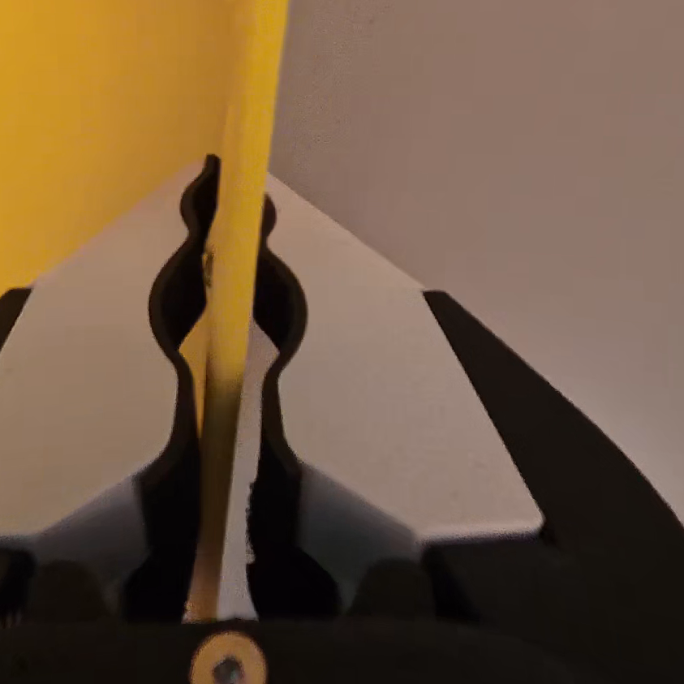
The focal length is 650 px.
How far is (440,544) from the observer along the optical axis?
0.231 feet

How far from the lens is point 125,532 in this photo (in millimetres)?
71

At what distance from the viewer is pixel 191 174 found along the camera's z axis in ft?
0.384

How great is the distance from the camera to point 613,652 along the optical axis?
0.065 metres

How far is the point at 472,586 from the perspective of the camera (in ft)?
0.222
